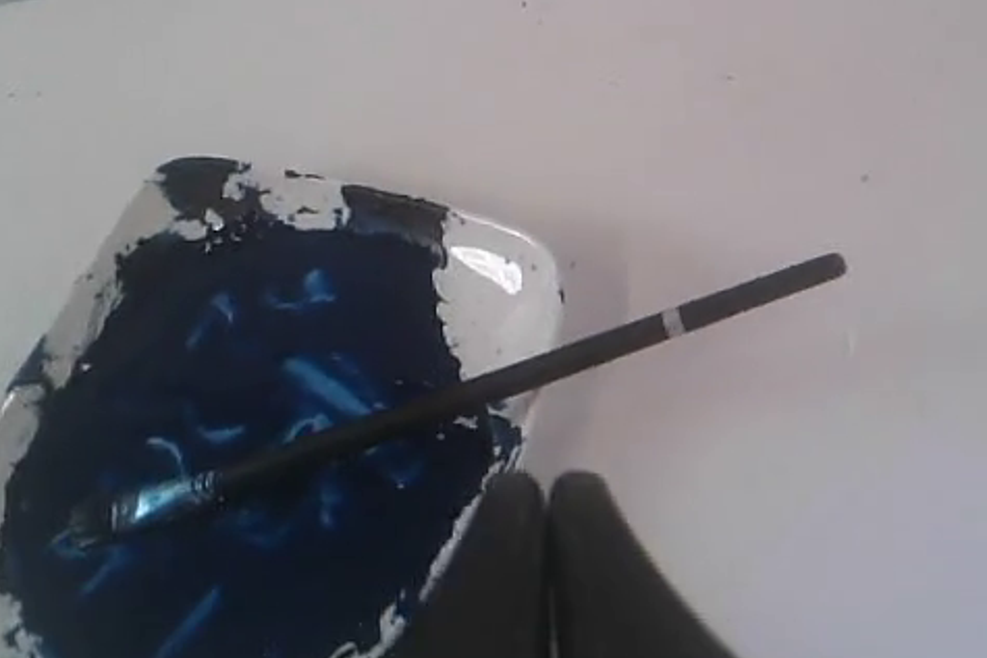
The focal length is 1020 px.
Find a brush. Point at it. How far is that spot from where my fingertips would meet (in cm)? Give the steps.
Where the fingertips would meet: at (537, 565), depth ~ 12.0 cm
Brush: at (489, 389), depth ~ 36.1 cm
Forward = object depth - fingertip depth = 36.1 - 12.0 = 24.1 cm
Right of the fingertips ~ -1.4 cm
Down from the fingertips ~ 0.6 cm
Total distance = sqrt(forward**2 + right**2 + down**2) = sqrt(24.1**2 + (-1.4)**2 + 0.6**2) = 24.1 cm
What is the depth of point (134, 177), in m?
0.52
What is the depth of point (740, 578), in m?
0.33
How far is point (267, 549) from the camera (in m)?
0.38
